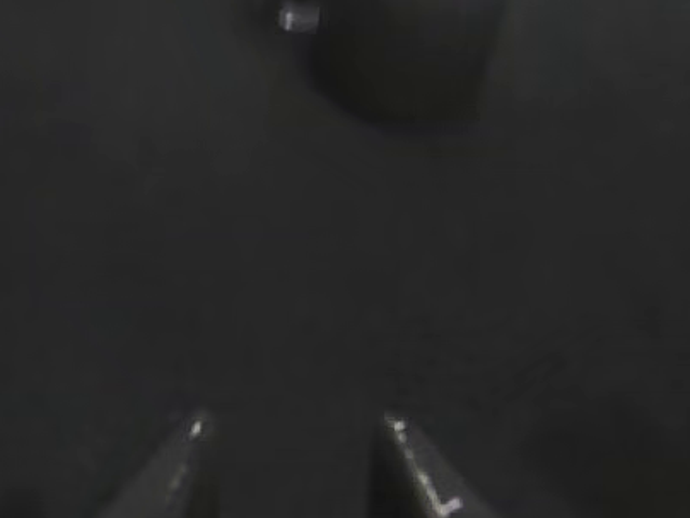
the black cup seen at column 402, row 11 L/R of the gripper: right
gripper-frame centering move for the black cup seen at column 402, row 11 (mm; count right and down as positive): (51, -39)
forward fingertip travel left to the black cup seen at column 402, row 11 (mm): 280
